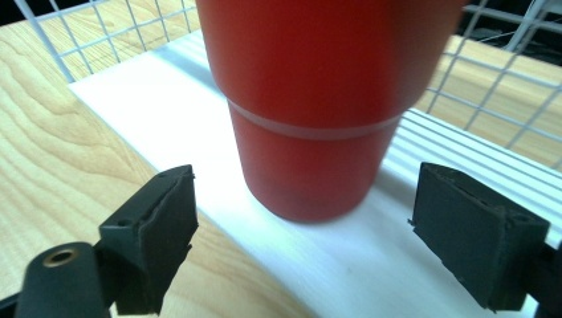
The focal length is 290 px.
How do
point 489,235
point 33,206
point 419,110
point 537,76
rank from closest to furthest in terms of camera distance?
point 489,235, point 33,206, point 419,110, point 537,76

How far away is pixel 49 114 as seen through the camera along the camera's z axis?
0.229 m

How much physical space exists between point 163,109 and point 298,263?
15.3 centimetres

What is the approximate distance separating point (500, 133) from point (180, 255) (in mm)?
241

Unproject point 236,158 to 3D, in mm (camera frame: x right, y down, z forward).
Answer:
(-28, 0, 183)

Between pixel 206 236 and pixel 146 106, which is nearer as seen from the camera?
pixel 206 236

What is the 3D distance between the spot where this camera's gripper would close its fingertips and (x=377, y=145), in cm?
3.0

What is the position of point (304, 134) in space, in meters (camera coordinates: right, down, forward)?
(0.008, -0.008, 0.095)

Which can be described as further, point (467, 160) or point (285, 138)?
point (467, 160)

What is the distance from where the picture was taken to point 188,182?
0.089 m

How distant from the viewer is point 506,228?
62 millimetres

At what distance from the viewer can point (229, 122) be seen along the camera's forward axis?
206 millimetres

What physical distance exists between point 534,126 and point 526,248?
0.715 ft

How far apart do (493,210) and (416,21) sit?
4.7 cm

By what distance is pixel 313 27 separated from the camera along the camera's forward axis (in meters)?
0.067

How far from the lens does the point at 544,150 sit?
205 mm

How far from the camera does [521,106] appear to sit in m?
0.237

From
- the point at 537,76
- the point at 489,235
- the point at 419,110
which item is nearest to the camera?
the point at 489,235

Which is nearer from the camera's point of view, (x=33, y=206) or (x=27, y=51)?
(x=33, y=206)

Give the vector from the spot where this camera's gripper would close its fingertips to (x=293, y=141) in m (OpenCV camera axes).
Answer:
(-0.004, -0.013, -0.012)

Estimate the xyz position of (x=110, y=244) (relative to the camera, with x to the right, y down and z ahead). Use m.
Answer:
(-0.036, 0.018, 0.061)

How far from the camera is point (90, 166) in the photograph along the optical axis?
193mm

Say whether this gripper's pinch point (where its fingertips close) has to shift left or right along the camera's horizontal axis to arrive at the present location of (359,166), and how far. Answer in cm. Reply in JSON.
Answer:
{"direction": "right", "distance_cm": 2.3}

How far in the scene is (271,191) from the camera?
0.136 m

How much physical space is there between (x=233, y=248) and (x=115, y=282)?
9.5cm

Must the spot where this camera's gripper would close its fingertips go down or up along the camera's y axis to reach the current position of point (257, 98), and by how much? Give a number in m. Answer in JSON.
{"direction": "up", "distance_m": 0.025}

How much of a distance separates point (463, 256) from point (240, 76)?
7.9cm
